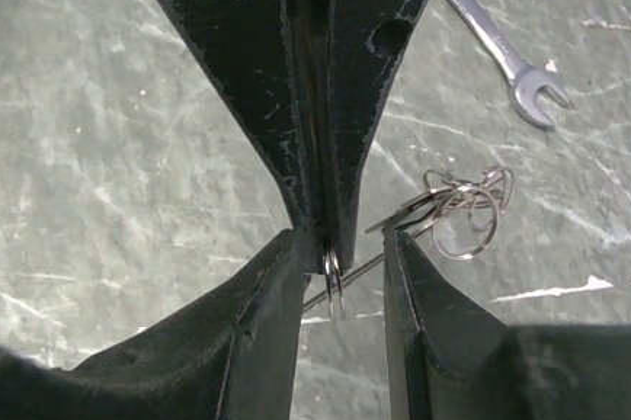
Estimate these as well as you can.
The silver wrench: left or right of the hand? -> right
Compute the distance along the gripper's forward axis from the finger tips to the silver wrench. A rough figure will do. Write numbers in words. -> two hundred eighty-eight millimetres
